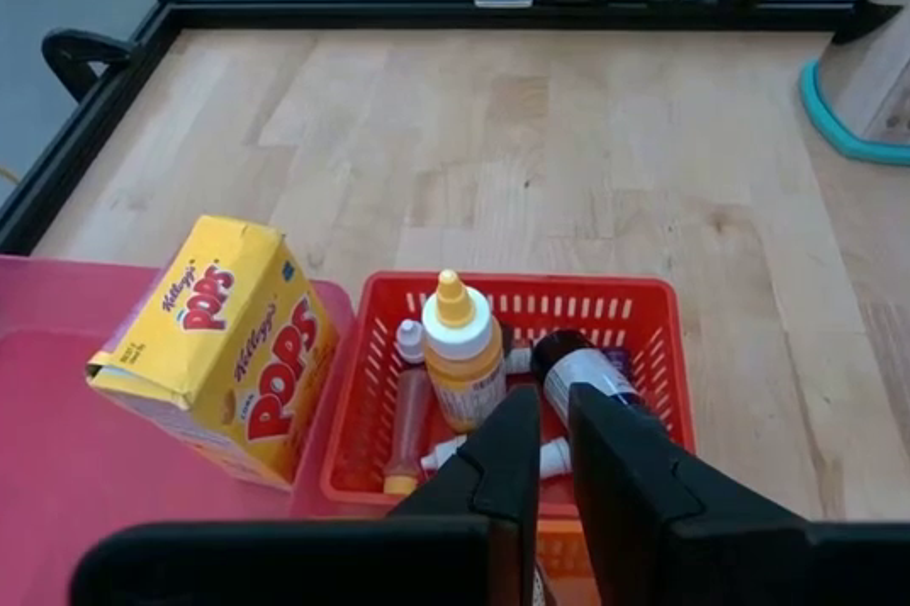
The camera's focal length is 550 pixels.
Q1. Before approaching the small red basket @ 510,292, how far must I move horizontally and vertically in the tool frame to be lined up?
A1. 0.4 cm left, 3.3 cm down

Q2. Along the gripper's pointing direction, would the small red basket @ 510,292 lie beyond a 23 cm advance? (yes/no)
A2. no

